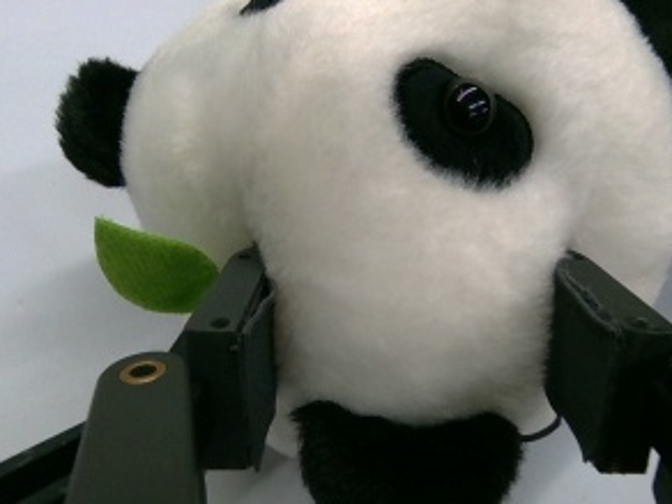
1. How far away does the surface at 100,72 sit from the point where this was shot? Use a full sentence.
Measured from the camera, the surface at 100,72 is 0.109 m away.
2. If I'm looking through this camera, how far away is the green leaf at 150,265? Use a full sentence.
The green leaf at 150,265 has a depth from the camera of 0.102 m.
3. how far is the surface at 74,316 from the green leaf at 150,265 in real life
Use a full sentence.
The distance from the green leaf at 150,265 to the surface at 74,316 is 0.072 m.
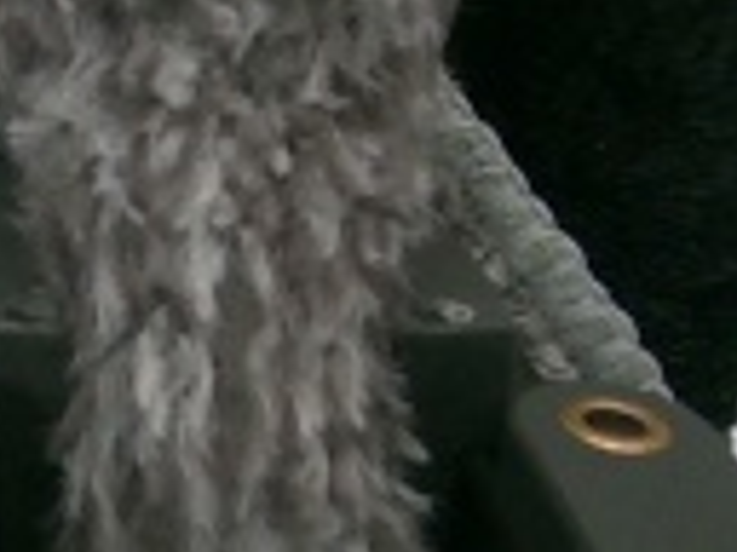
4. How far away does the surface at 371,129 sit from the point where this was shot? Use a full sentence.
Measured from the camera, the surface at 371,129 is 0.076 m away.
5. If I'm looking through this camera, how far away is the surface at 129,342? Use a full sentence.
The surface at 129,342 has a depth from the camera of 0.073 m.
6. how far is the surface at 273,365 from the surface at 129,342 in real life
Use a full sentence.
The distance from the surface at 129,342 to the surface at 273,365 is 0.008 m.
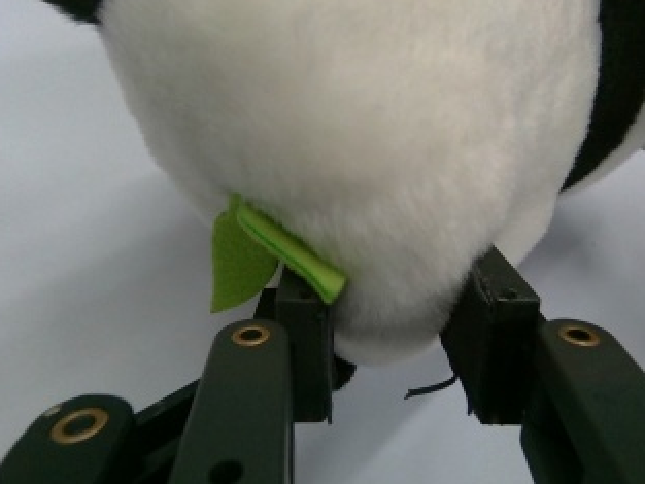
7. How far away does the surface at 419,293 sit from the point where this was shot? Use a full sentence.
Measured from the camera, the surface at 419,293 is 0.084 m away.
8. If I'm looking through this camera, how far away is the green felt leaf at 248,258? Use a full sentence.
The green felt leaf at 248,258 has a depth from the camera of 0.102 m.
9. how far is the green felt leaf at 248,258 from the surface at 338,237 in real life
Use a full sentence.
The distance from the surface at 338,237 to the green felt leaf at 248,258 is 0.030 m.
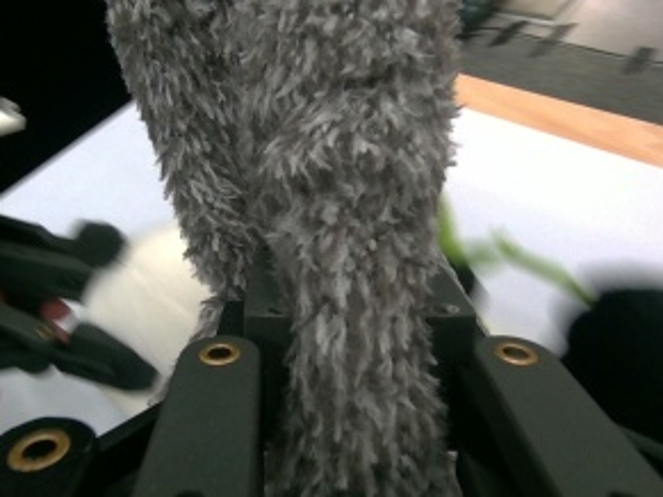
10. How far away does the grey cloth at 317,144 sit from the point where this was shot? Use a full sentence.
Measured from the camera, the grey cloth at 317,144 is 0.073 m away.
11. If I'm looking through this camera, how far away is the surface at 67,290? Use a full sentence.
The surface at 67,290 has a depth from the camera of 0.229 m.
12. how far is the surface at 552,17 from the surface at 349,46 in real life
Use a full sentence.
The distance from the surface at 349,46 to the surface at 552,17 is 1.860 m.
